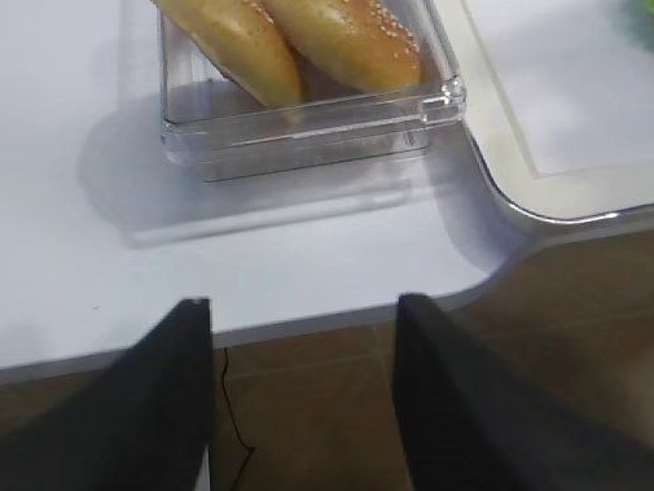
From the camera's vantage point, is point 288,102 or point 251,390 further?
point 251,390

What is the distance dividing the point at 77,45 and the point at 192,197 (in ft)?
0.474

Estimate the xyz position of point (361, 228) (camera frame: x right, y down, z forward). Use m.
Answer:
(0.017, -0.008, 0.314)

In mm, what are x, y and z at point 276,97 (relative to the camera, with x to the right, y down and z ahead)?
(-24, -70, 297)

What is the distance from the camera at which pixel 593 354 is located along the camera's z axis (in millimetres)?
1149

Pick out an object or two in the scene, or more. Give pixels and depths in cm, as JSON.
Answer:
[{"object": "bun box", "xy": [307, 132], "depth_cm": 28.8}]

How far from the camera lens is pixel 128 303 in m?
0.293

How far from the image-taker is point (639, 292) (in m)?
1.218

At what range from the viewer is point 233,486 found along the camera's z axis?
3.379 feet

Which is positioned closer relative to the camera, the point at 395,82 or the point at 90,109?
the point at 395,82

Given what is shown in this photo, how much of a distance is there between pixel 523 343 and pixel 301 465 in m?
0.442

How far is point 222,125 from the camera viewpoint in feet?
0.937

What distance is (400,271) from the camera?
11.89 inches

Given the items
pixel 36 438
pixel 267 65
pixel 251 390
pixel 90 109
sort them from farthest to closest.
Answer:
pixel 251 390, pixel 90 109, pixel 267 65, pixel 36 438

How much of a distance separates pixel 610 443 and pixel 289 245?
9.59 inches

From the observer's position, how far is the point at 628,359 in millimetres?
1149

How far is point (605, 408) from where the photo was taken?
3.608ft

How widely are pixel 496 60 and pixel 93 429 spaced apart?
34.8cm
